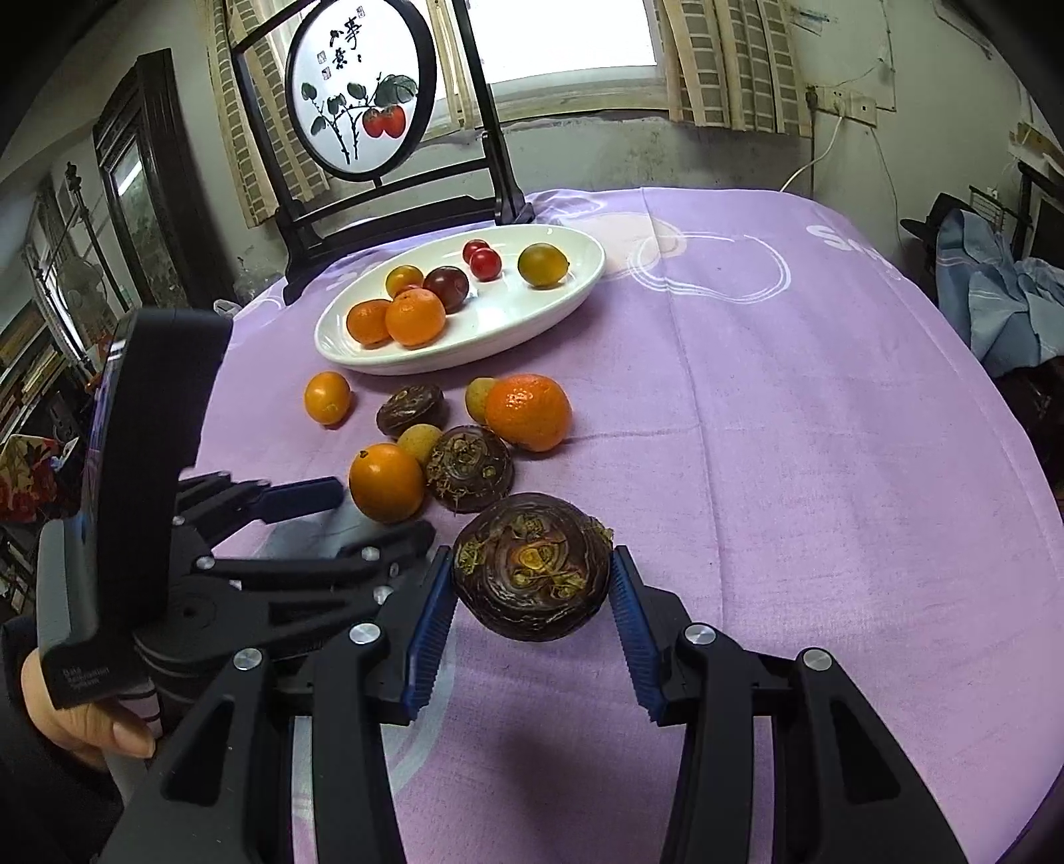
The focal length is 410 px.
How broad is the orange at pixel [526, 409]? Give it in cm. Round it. roughly 4 cm
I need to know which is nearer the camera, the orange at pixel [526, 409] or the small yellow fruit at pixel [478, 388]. Pretty sure it's the orange.
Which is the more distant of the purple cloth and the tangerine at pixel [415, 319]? The tangerine is the more distant one.
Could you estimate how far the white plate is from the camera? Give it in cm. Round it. The depth is 32 cm.
